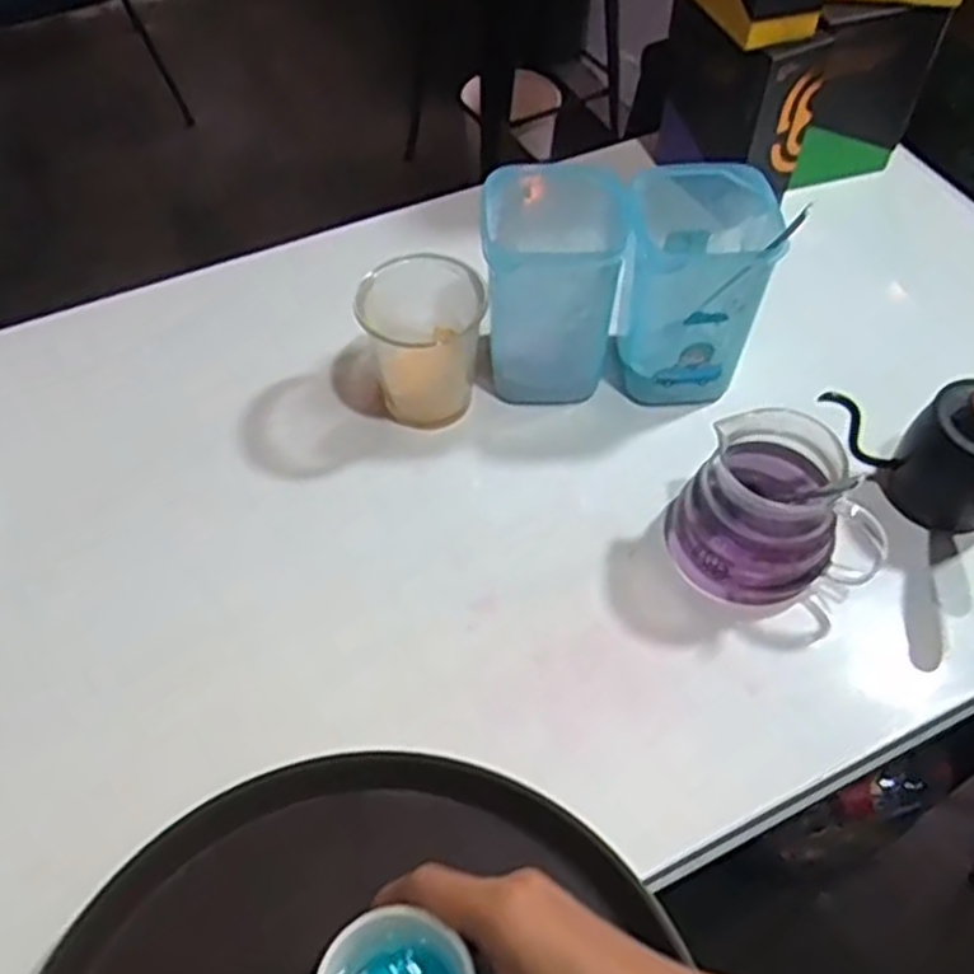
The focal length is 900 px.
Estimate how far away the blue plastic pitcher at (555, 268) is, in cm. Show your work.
Opposite edges: (555, 162), (555, 405)
True size ≈ 17.9 cm
Size in pixels = 405 − 162 = 243 px
Depth = focal length × true size ÷ size in pixels = 900 × 17.9 ÷ 243 = 66.3 cm
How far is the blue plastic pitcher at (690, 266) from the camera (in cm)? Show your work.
Opposite edges: (714, 164), (690, 405)
True size ≈ 17.8 cm
Size in pixels = √((714 − 690)² + (405 − 164)²) = 242 px
Depth = focal length × true size ÷ size in pixels = 900 × 17.8 ÷ 242 = 66.2 cm
